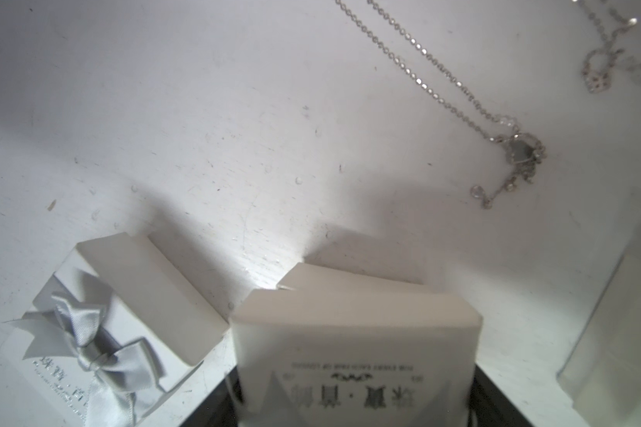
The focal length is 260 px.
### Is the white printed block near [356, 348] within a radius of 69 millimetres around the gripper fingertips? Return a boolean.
True

